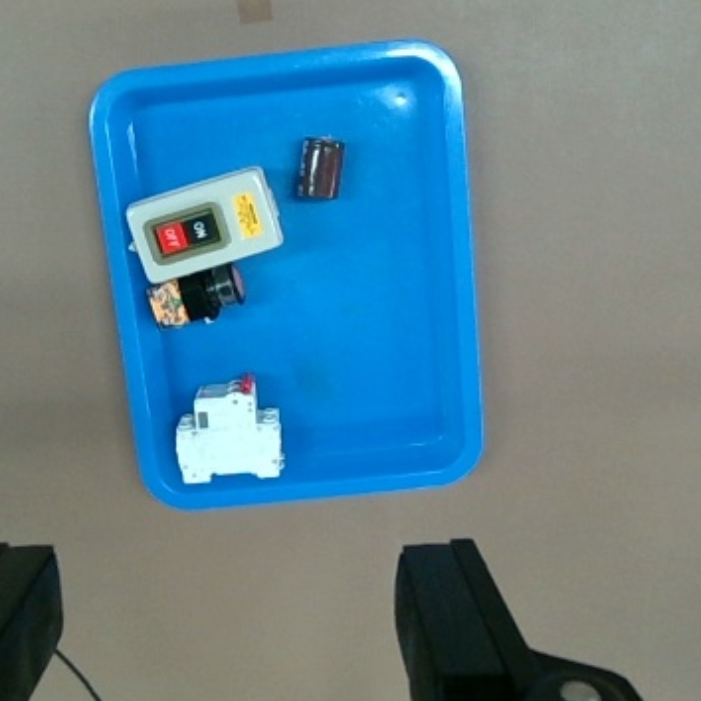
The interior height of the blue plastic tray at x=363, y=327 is 1.3 inches.
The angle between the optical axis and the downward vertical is 16 degrees.
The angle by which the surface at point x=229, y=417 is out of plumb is 86 degrees.
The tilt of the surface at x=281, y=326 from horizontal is 0 degrees.
